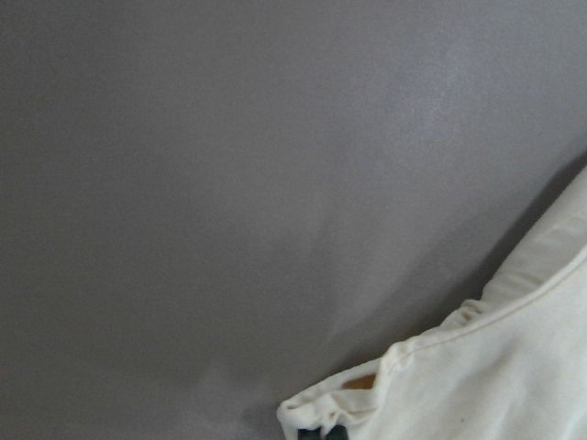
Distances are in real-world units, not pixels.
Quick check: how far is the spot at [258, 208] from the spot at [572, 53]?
17.1 cm.
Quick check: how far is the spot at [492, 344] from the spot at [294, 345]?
8.1 cm.
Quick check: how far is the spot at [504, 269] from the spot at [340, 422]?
9.6 cm.
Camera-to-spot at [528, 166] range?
19.5 cm.
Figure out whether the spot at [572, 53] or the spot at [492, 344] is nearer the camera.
The spot at [492, 344].
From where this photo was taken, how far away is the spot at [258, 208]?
15.7 cm.
